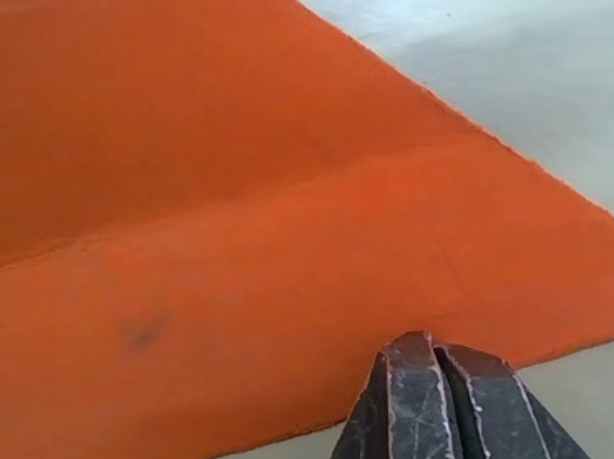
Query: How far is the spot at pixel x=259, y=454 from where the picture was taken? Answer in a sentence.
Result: Judging by eye, the spot at pixel x=259, y=454 is 3.8 inches from the camera.
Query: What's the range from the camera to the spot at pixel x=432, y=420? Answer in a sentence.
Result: The camera sees the spot at pixel x=432, y=420 at a depth of 2.7 inches.
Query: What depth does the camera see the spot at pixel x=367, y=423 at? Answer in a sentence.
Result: The distance from the camera to the spot at pixel x=367, y=423 comes out to 2.8 inches.
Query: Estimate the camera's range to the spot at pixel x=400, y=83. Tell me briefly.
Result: The spot at pixel x=400, y=83 sits 4.9 inches from the camera.
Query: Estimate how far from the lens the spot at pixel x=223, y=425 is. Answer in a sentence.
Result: The distance from the camera to the spot at pixel x=223, y=425 comes out to 3.9 inches.
